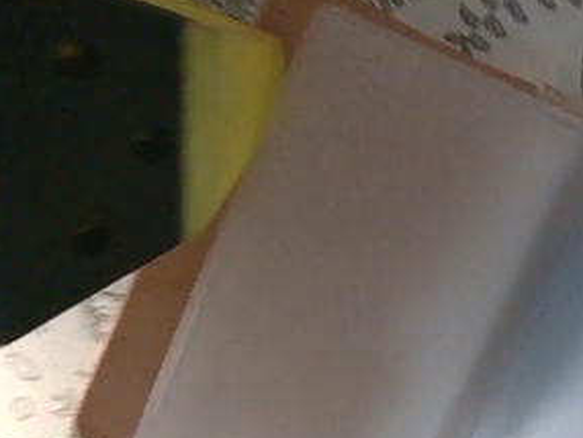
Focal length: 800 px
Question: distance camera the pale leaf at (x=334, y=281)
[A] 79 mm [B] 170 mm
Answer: B

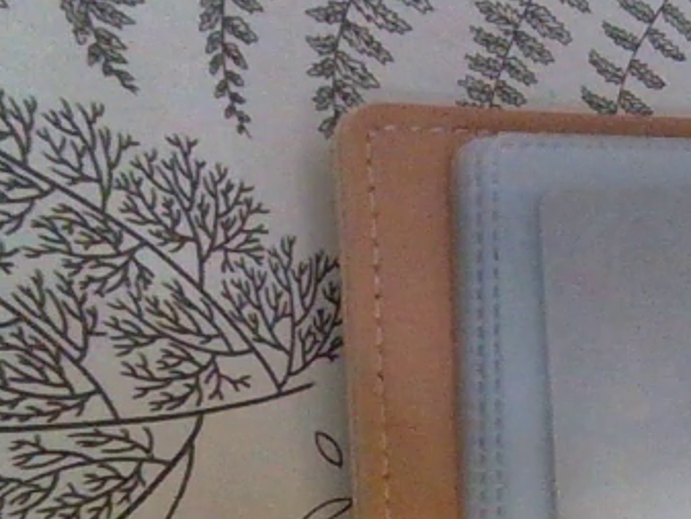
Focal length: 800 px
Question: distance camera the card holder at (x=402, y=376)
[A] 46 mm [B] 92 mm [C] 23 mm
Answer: B

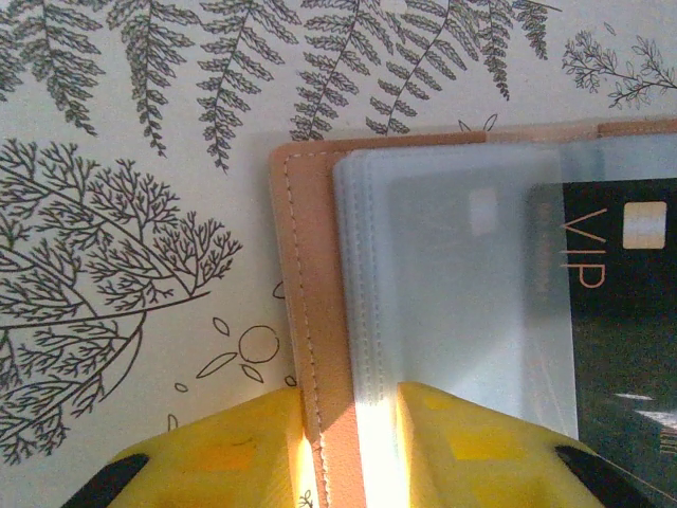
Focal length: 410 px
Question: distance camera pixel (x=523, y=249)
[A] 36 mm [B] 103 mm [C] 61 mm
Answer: B

